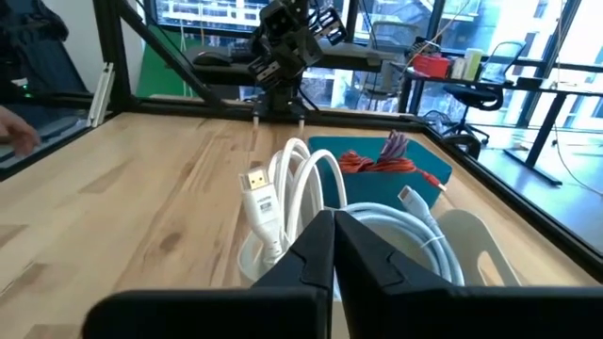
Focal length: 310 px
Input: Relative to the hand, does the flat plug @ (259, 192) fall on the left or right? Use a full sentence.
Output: To bring the tool in line with the flat plug @ (259, 192), nudge it left.
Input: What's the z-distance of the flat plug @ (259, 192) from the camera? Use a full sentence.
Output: From the lens, the flat plug @ (259, 192) is about 6.9 in away.
